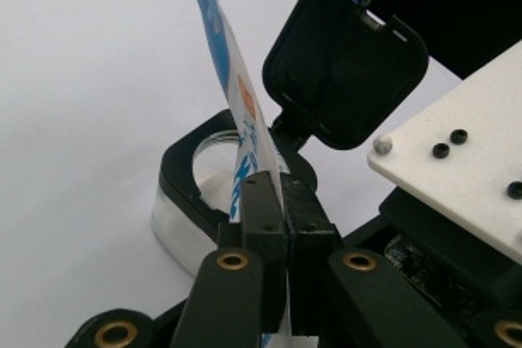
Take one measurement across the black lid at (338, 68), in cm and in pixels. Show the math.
True size: about 7.1 cm
Edge pixels: (284, 28), (392, 108)
Size in the image = sqrt((392 - 284)^2 + (108 - 28)^2) = 134 px
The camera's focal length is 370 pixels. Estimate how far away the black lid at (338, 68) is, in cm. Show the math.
Depth = focal length * true size / size in the image = 370 * 7.1 / 134 = 19.6 cm
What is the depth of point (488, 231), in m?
0.10
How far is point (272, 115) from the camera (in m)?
0.35
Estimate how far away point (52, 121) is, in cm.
27.7
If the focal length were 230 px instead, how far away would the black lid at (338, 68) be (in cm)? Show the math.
Depth = focal length * true size / size in the image = 230 * 7.1 / 134 = 12.2 cm
